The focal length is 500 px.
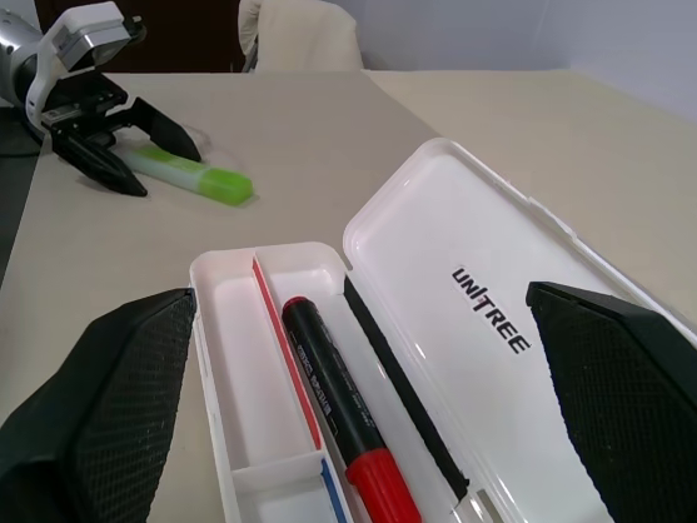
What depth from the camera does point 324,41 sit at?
122.3cm

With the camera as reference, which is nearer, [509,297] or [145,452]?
[145,452]

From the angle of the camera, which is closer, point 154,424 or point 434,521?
point 154,424

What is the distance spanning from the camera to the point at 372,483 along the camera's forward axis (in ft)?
0.636

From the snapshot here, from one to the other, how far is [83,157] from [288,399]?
0.812ft

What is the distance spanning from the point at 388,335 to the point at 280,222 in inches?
5.77

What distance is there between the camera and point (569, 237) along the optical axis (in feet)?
0.699

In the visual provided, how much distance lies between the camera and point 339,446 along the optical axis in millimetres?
212

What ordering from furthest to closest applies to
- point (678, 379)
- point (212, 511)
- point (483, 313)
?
point (483, 313), point (212, 511), point (678, 379)

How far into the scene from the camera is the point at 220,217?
360 mm

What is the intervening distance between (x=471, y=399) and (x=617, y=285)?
79mm

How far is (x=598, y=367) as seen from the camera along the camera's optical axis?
8.0 cm

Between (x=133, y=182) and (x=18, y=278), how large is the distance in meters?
0.111

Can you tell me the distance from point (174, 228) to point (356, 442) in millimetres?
209

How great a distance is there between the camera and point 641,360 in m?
0.070

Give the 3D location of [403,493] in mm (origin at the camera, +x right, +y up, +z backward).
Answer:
(21, -91, -192)

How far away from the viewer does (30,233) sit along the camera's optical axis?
311 millimetres

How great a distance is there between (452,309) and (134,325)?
0.198 meters

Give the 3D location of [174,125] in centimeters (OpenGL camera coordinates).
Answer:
(-14.3, 11.2, -40.0)

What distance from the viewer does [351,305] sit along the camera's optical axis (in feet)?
0.952

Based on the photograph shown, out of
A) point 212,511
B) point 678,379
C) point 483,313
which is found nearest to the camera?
point 678,379

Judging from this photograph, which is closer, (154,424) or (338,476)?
(154,424)

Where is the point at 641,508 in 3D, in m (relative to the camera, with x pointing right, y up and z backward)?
(0.040, -0.034, -0.069)
